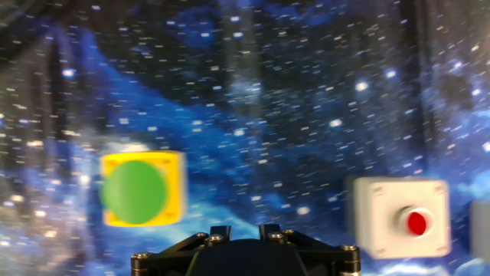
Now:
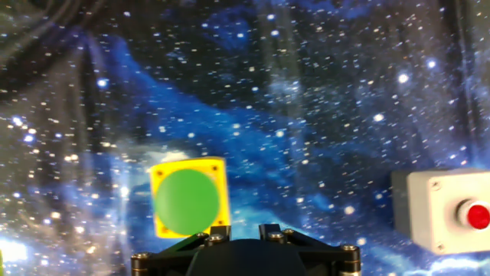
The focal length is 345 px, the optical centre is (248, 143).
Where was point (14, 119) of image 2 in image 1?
out of view
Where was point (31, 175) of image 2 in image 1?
out of view
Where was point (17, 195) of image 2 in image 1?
out of view
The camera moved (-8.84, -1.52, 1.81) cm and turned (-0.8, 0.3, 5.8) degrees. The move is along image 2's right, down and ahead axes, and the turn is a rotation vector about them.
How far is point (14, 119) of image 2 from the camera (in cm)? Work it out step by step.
In image 1: out of view, so can't triangulate
Depth by eye ≈ 38.1 cm
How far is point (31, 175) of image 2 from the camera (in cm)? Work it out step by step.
In image 1: out of view, so can't triangulate
Depth by eye ≈ 38.4 cm
